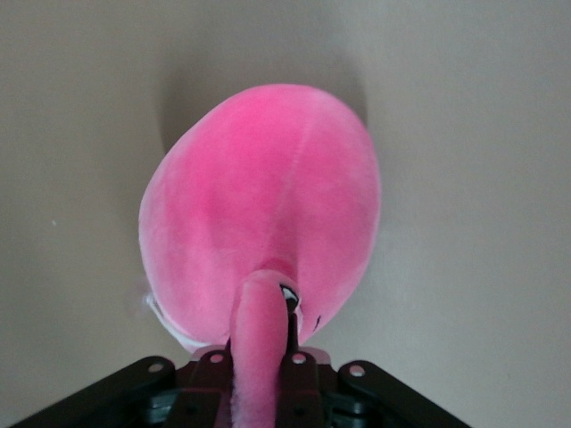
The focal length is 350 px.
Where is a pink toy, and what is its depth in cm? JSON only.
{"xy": [263, 204], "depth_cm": 16.8}
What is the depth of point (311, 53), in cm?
22.7
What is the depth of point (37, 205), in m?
0.324
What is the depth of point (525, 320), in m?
0.297
